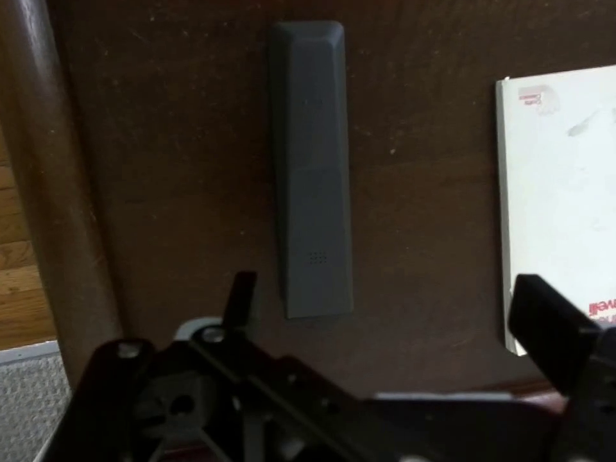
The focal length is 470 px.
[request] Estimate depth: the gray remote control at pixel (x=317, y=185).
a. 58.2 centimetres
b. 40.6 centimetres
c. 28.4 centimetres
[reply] c.
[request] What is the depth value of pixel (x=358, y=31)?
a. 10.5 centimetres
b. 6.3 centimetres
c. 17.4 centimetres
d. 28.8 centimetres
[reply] d.
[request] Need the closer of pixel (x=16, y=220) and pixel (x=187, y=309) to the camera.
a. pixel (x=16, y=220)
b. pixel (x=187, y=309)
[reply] b.
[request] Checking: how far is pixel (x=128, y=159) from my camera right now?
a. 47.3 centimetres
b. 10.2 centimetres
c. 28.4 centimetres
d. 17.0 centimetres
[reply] c.
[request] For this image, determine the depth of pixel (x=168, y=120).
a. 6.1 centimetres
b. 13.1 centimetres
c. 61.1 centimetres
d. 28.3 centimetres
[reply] d.
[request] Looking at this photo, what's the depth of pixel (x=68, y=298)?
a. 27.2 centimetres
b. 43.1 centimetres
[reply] a.
